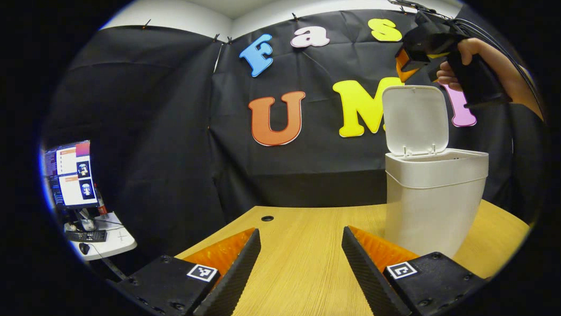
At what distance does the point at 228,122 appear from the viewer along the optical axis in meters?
0.790

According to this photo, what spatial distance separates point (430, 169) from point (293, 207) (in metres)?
0.636

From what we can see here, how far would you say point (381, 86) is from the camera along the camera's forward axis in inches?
22.95

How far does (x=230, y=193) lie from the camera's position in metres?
0.830

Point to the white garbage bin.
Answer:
[435,200]

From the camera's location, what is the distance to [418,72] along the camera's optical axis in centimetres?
49.8

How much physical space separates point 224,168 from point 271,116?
0.364 m

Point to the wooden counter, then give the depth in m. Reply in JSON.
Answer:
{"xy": [304, 264], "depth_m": 0.320}

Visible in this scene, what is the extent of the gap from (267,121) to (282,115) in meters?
0.075

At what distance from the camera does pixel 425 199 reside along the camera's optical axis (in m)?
0.183

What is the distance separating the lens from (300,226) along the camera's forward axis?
53.0 cm

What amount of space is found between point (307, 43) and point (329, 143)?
60.6cm

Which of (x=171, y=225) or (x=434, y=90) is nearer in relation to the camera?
(x=434, y=90)

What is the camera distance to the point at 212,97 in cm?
81.4

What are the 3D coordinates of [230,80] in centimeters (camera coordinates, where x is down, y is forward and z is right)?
(-46.7, 80.7, -27.9)

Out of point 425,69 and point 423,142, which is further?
point 425,69

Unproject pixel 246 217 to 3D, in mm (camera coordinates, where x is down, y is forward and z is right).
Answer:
(272, 647, -143)

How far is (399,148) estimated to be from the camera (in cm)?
32.6
